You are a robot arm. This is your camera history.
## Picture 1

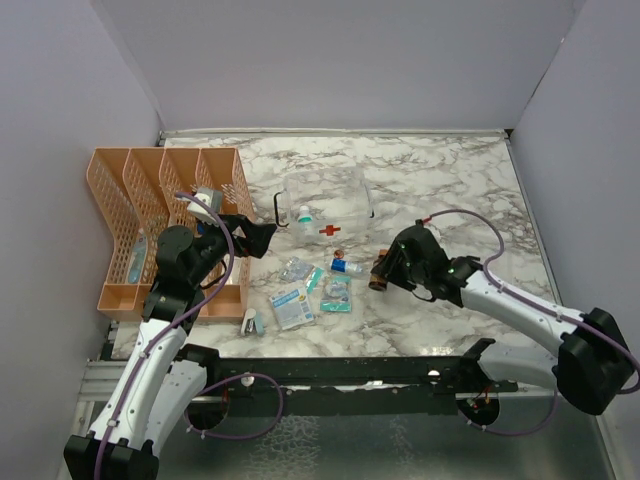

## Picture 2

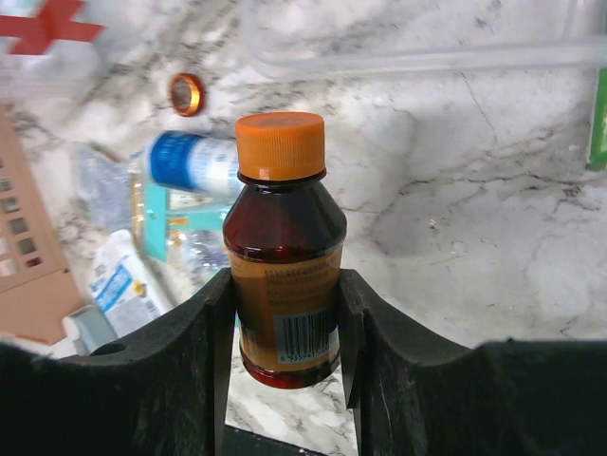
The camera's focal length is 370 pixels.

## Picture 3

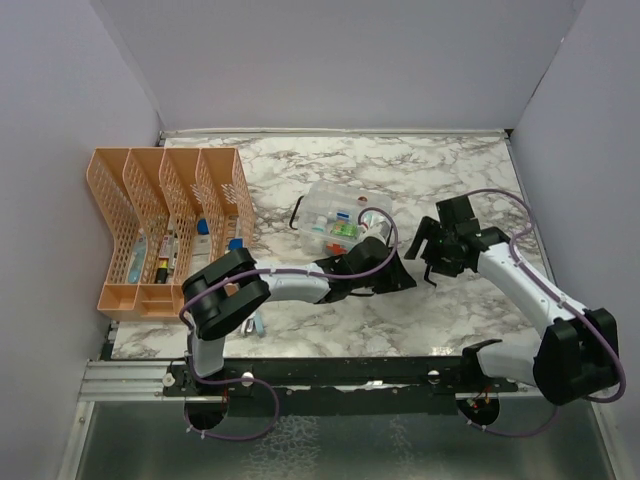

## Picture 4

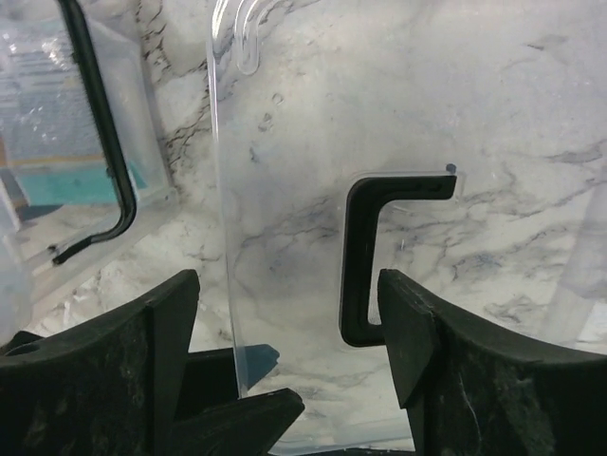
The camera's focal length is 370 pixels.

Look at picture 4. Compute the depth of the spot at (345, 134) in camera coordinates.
The photo places the spot at (345, 134) at a depth of 7.7 inches.
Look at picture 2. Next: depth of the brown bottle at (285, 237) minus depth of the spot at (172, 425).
The difference in camera distance, the brown bottle at (285, 237) minus the spot at (172, 425), is 1.7 inches.
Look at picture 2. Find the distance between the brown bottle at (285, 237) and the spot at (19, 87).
Going straight from the brown bottle at (285, 237) to the spot at (19, 87) covers 9.5 inches.
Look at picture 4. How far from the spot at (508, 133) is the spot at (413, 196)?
Going straight from the spot at (413, 196) to the spot at (508, 133) covers 2.1 inches.
